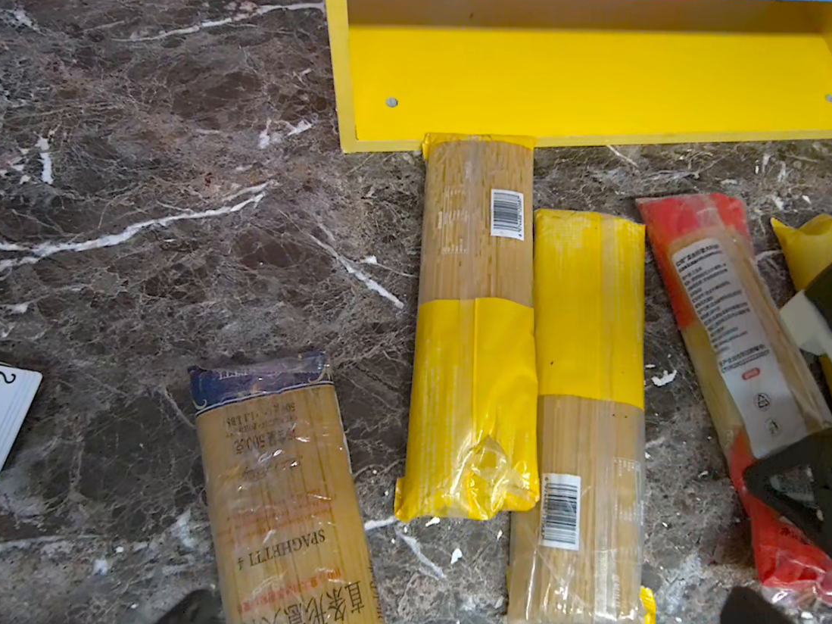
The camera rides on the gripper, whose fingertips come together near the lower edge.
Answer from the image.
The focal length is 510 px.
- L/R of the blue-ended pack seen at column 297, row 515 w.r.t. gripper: Left.
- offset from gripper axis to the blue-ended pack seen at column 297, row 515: 0.091m left, then 0.121m down.
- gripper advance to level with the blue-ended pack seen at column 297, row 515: 0.139m.
